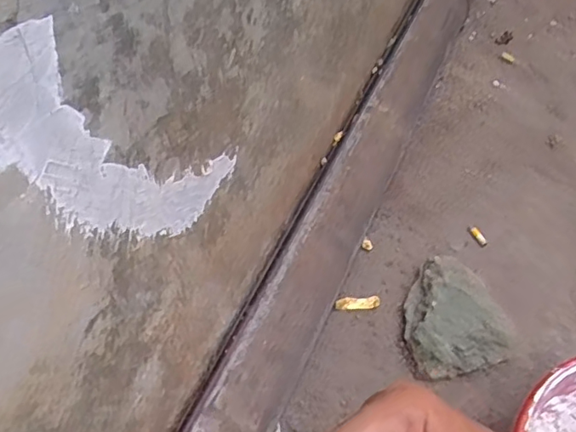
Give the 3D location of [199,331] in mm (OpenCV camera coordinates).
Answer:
(-81, 106, 523)

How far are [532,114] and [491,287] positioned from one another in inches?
12.86

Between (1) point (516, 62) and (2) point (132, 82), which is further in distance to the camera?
(1) point (516, 62)

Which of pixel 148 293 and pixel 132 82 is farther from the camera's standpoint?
pixel 148 293

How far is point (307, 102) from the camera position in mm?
570

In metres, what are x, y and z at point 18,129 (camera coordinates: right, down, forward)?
(-0.108, -0.035, 0.233)

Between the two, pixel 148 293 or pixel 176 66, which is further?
pixel 148 293

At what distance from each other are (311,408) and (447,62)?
22.60 inches

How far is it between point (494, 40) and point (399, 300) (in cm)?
51.9

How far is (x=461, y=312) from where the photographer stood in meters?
0.62

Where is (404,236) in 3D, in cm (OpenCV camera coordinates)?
(15.2, 2.7, 73.5)

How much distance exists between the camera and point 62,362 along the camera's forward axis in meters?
0.33

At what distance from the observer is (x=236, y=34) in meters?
0.38

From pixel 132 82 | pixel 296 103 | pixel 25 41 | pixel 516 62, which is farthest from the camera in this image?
pixel 516 62

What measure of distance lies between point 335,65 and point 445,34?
32.6 cm

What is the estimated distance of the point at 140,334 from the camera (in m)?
0.41

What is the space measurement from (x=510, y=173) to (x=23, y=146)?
27.41 inches

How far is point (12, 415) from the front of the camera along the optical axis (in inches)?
11.79

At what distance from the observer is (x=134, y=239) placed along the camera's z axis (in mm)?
351

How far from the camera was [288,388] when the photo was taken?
1.921 feet

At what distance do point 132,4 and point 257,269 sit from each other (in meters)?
0.39

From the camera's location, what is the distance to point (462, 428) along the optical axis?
0.760ft

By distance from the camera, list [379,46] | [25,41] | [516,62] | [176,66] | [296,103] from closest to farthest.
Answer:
[25,41] → [176,66] → [296,103] → [379,46] → [516,62]
